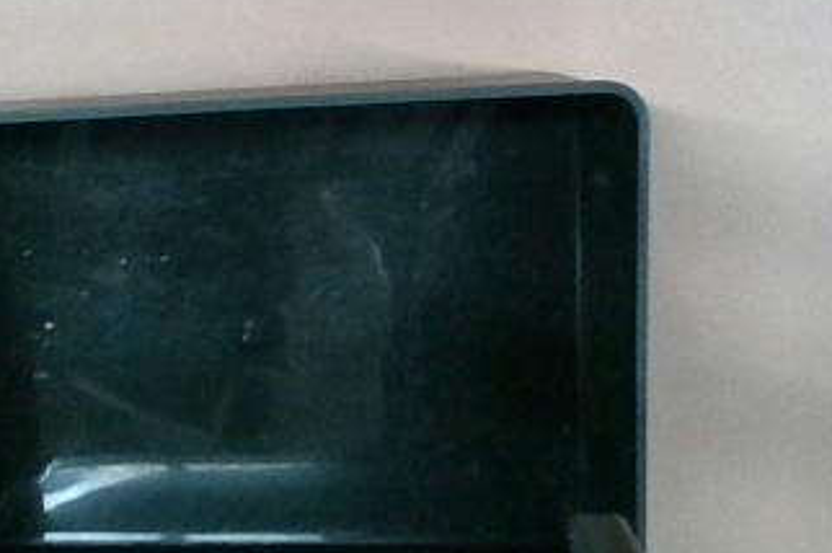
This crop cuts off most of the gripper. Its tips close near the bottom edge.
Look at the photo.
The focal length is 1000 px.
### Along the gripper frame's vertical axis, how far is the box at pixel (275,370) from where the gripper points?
Shift 6.4 cm down.

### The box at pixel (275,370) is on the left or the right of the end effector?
Pretty sure it's left.

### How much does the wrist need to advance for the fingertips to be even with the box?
28.9 cm in the pointing direction.

